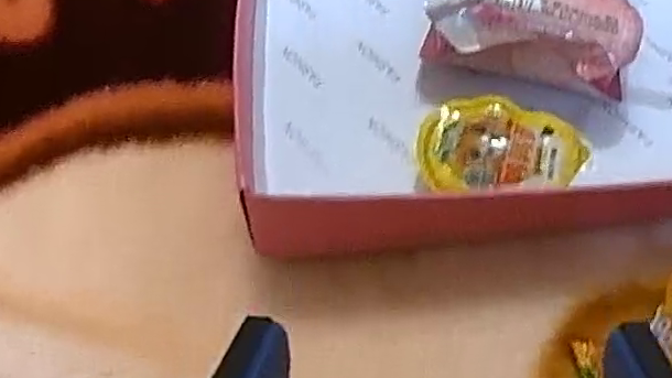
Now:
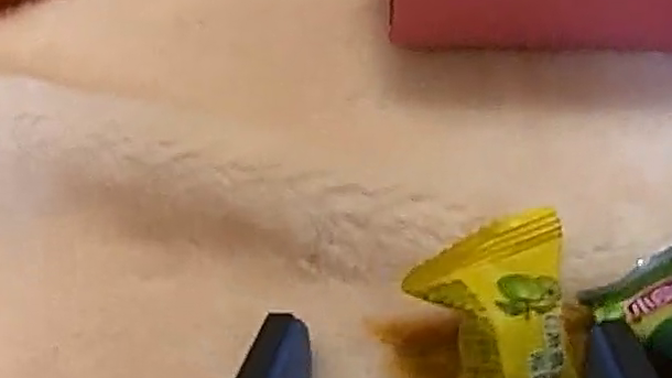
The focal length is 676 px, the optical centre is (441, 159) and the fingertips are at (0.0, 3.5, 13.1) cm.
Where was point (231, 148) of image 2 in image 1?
[124, 376]
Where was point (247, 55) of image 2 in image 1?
[138, 274]
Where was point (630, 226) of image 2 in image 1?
out of view
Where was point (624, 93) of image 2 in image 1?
[472, 290]
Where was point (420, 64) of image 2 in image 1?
[284, 277]
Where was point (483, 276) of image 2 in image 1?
out of view
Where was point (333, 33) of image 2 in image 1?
[210, 249]
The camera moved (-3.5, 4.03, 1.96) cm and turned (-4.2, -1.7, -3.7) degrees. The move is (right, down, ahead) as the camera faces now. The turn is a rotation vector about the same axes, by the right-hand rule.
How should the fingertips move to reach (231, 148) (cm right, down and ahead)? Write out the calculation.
Same point in image 1: (124, 376)
Lens distortion: too large to triangulate
Estimated depth ≈ 14.9 cm
Right of the camera ≈ -4.8 cm
Down from the camera ≈ -0.3 cm
Offset = (right, down, depth) - fingertips = (-4.8, -0.3, 14.9) - (0.0, 3.5, 13.1) = (-4.8, -3.8, 1.8) cm
Between the fingers? no
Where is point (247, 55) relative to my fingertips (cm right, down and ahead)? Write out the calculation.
Same point in image 1: (138, 274)
Lens distortion: too large to triangulate
Estimated depth ≈ 16.5 cm
Right of the camera ≈ -4.9 cm
Down from the camera ≈ -2.6 cm
Offset = (right, down, depth) - fingertips = (-4.9, -2.6, 16.5) - (0.0, 3.5, 13.1) = (-4.9, -6.1, 3.4) cm
Between the fingers? no
